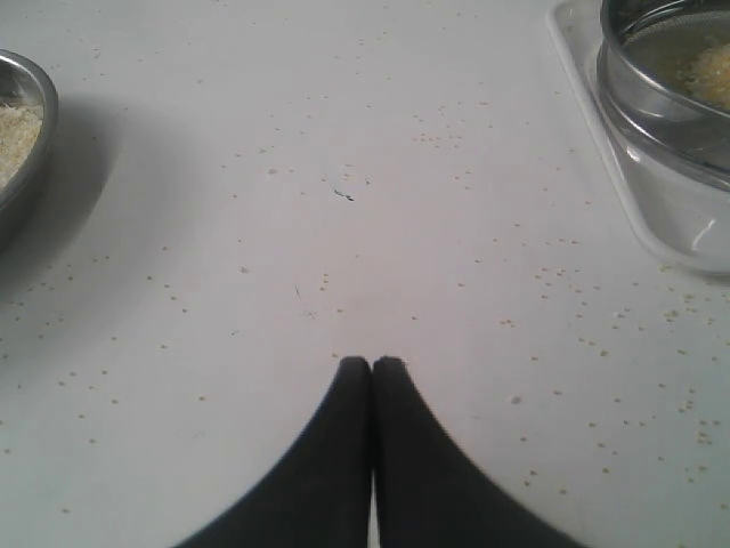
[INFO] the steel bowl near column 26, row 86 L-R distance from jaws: 8.6 inches left
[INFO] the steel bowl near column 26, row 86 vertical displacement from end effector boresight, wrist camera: 1.6 inches up
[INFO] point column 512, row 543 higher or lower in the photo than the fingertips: lower
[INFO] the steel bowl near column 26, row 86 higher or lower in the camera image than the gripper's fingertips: higher
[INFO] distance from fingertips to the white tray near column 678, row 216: 9.7 inches
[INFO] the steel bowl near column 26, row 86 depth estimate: 14.3 inches
